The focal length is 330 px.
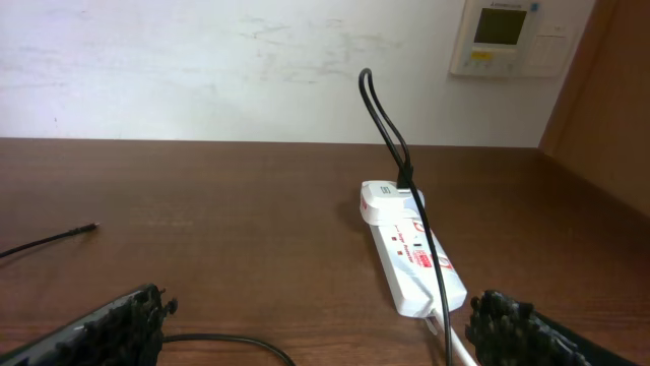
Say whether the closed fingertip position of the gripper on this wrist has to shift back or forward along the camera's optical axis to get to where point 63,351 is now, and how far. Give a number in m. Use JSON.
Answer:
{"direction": "back", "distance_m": 0.034}

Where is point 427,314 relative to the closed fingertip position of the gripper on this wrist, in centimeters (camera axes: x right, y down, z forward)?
(9.2, 8.1, 19.3)

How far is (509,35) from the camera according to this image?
0.559 meters

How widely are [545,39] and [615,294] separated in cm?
44.2

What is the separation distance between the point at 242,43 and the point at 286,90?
104mm

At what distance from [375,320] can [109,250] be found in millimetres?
281

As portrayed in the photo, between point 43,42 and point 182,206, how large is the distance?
35.6 cm

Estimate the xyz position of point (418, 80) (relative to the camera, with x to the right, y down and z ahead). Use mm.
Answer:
(174, -182, 591)

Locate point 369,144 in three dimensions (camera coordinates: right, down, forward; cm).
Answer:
(9.1, -7.2, 64.0)

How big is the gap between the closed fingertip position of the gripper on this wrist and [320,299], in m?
0.225

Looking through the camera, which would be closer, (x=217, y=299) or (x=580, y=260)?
(x=217, y=299)

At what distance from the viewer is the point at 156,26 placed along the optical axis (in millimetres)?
503

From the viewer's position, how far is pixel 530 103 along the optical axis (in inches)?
25.05

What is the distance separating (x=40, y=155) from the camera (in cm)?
51.8

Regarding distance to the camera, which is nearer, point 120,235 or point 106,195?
point 120,235

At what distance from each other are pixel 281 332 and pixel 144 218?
233 millimetres

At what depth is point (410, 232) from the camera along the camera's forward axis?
35.9cm

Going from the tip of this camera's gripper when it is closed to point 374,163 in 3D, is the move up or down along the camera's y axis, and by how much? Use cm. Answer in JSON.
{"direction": "up", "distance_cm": 6.7}

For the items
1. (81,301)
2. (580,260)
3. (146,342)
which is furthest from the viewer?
(580,260)

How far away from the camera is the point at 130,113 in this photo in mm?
565

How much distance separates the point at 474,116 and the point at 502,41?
0.138 meters

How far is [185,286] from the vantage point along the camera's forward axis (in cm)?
31.0

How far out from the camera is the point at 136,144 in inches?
22.47

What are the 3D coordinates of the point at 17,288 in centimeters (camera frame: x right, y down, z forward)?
(-27.5, 9.6, 29.5)

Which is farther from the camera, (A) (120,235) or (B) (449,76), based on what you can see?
(B) (449,76)

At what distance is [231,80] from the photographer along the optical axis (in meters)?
0.556

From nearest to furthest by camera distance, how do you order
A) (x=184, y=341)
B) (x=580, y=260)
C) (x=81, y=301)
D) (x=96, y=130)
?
(x=184, y=341) → (x=81, y=301) → (x=580, y=260) → (x=96, y=130)
